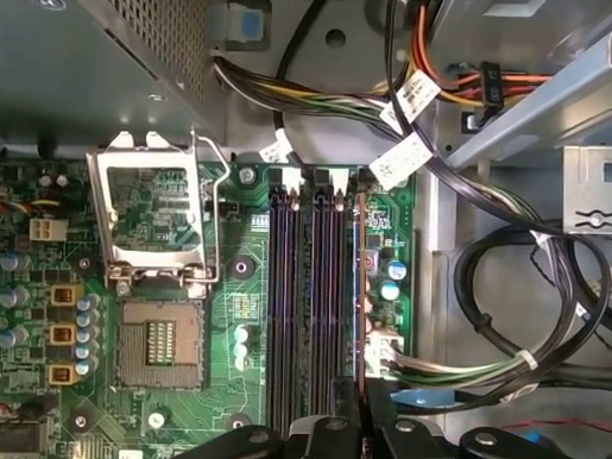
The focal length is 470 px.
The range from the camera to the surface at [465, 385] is 6.6 inches.
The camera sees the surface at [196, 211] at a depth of 8.2 inches.
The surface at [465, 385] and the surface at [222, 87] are 6.7 inches apart.
